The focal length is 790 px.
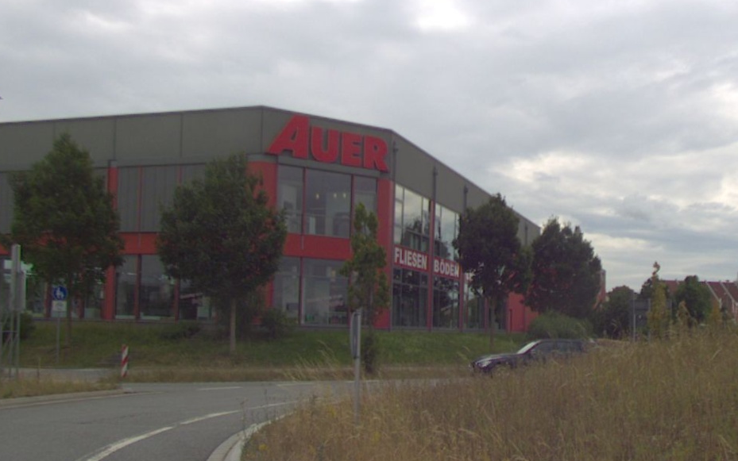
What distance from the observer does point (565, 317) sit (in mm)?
50705

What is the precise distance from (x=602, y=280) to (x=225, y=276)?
114 feet

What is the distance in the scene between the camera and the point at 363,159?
4306 cm

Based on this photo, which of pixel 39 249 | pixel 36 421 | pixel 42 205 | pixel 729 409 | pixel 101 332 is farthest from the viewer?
pixel 101 332

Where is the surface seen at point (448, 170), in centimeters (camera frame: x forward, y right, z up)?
(5297, 539, 383)

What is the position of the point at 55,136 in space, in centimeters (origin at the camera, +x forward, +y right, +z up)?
(4588, -1680, 485)

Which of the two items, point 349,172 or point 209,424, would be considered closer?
point 209,424

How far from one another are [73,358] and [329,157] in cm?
1561

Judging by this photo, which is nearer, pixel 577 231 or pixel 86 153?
pixel 86 153

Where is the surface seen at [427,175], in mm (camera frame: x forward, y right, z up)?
(49269, 3716, 3265)

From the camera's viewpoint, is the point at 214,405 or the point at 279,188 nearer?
the point at 214,405

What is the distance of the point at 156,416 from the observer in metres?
14.0

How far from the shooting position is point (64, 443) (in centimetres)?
1041

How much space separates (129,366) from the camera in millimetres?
32328

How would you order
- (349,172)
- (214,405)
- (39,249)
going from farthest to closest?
(349,172) → (39,249) → (214,405)

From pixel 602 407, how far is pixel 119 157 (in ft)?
132

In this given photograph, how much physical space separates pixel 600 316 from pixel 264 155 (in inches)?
1860

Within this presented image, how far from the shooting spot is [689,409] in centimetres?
713

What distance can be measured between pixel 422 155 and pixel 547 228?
49.5ft

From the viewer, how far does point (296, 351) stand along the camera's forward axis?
114 ft

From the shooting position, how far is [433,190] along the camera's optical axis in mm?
50212

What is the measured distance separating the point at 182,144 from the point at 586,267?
3009 cm

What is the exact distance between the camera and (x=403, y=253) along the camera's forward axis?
4547 cm
